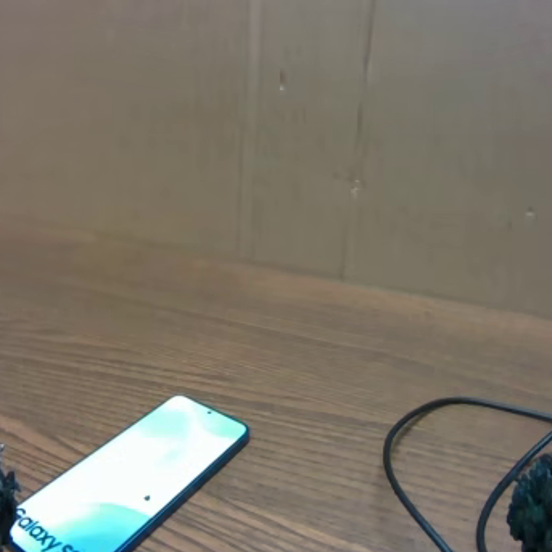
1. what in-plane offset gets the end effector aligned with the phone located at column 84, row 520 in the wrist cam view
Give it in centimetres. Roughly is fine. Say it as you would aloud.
left eleven centimetres, then down eighteen centimetres
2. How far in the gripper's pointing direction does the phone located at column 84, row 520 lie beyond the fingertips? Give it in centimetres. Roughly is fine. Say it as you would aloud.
fifteen centimetres
